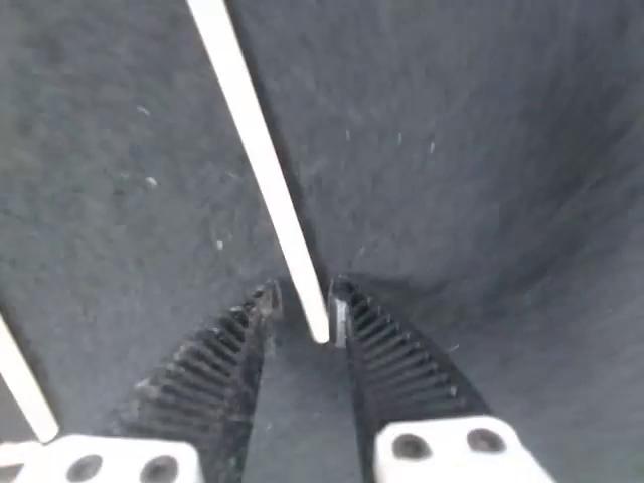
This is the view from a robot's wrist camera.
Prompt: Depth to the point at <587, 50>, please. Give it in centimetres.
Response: Estimated at 11 cm.

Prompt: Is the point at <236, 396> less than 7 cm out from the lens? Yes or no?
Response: No

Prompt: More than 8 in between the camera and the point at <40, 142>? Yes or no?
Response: No

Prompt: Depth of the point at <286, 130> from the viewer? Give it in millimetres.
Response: Maybe 113 mm.

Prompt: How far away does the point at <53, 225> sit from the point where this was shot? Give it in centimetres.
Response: That's 12 cm.

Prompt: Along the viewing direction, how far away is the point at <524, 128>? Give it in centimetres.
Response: About 12 cm.

